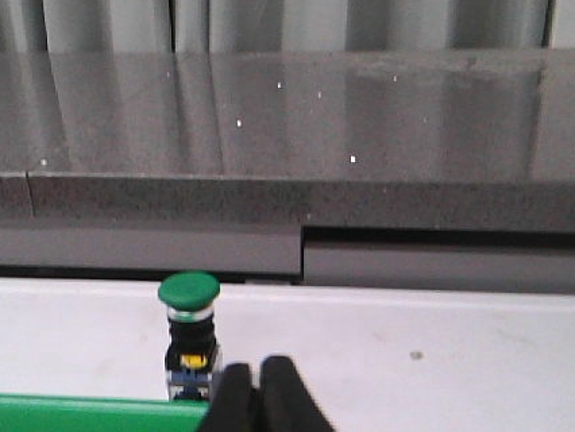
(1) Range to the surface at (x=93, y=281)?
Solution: That's 567 mm.
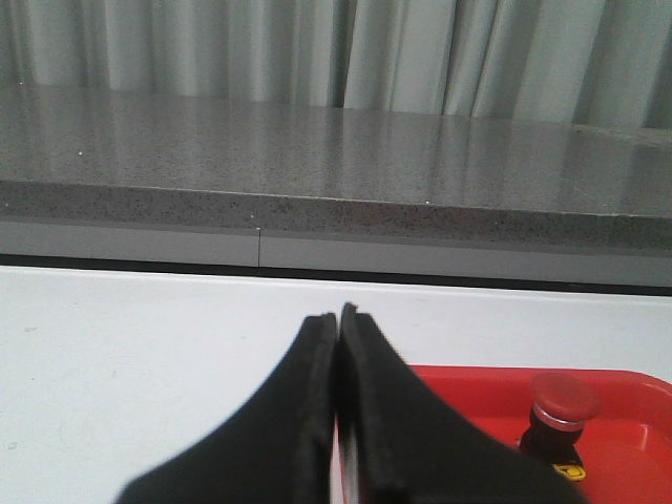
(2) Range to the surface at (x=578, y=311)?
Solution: That's 556 mm.
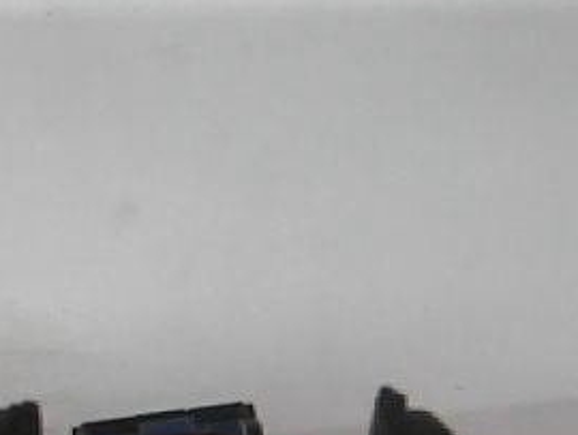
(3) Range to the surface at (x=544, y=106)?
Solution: That's 354 mm.
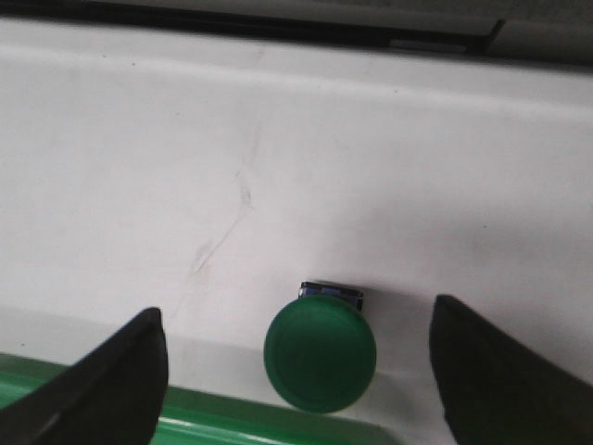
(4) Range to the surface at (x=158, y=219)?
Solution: That's 245 mm.
